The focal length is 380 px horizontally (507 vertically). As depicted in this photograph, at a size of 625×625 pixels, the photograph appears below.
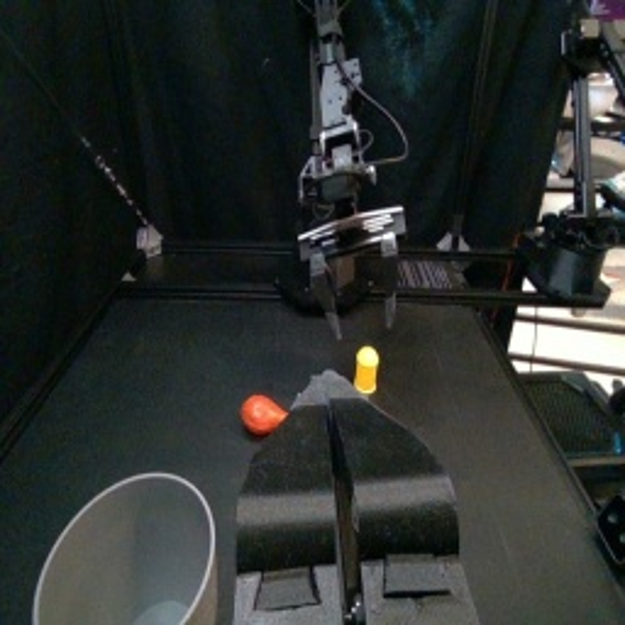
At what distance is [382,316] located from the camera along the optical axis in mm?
781

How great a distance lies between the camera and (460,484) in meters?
0.497
